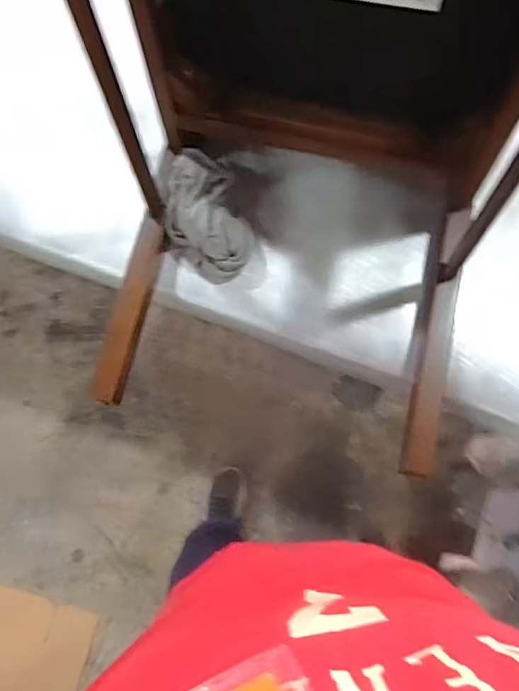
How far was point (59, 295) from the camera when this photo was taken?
4.885ft

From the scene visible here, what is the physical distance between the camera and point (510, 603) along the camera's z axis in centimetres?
86.0

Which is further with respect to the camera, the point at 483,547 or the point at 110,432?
the point at 110,432

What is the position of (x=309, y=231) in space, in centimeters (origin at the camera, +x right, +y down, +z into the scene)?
(7.3, -16.4, 78.4)

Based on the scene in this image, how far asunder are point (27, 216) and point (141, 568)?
89.6 cm

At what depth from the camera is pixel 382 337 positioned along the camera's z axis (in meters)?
0.747

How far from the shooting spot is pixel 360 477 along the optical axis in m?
1.353

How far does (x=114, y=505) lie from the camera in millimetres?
1387

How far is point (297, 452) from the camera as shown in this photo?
140.5 cm

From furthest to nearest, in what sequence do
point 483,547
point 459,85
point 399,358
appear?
point 483,547 → point 399,358 → point 459,85

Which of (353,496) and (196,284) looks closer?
(196,284)

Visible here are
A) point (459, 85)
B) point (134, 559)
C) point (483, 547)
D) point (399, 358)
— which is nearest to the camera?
point (459, 85)

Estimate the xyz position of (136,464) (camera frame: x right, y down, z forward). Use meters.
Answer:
(-0.325, 0.317, 1.405)

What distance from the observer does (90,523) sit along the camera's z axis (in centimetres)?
137.3

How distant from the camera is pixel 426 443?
2.317ft

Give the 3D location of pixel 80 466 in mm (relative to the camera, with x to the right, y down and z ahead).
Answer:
(-470, 318, 1397)

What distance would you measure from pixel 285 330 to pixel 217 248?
0.151 metres

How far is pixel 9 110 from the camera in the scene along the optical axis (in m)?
0.838

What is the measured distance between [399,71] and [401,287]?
0.864ft

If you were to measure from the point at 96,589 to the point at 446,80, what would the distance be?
1.309 m

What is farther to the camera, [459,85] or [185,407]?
[185,407]

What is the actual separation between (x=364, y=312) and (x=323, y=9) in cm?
36.7

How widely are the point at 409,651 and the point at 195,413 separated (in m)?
1.250
